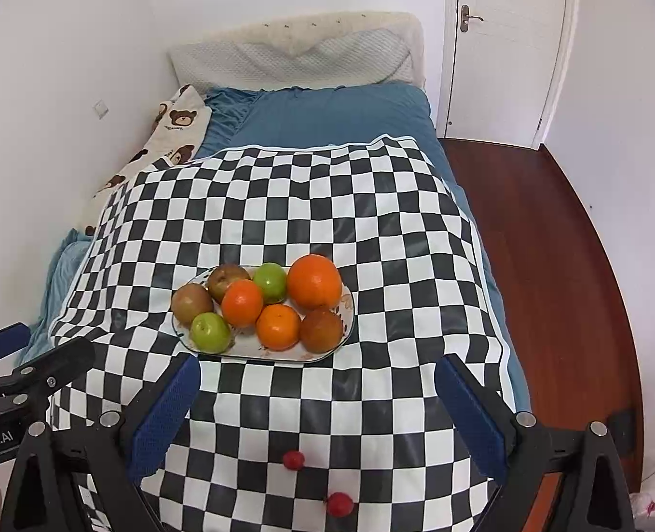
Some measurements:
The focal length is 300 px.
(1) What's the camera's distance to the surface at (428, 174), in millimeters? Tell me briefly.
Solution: In camera coordinates, the surface at (428, 174) has a depth of 516 mm.
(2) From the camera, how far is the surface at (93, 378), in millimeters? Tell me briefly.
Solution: In this image, the depth of the surface at (93, 378) is roughly 329 mm.
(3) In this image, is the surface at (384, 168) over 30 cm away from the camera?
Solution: yes
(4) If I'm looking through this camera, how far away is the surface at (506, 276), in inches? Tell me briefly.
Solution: The depth of the surface at (506, 276) is 49.2 in.
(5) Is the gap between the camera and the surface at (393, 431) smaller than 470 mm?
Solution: yes
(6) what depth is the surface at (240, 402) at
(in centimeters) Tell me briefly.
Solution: From the lens, the surface at (240, 402) is about 33.8 cm away.
